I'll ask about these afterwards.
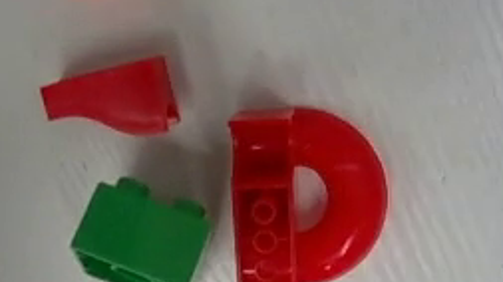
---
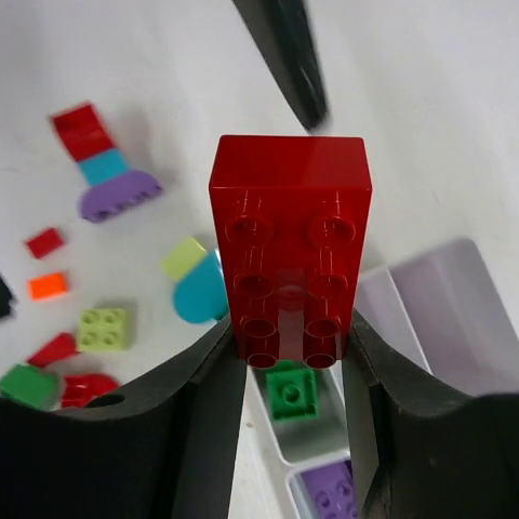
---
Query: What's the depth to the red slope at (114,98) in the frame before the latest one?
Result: It's 0.206 m away.
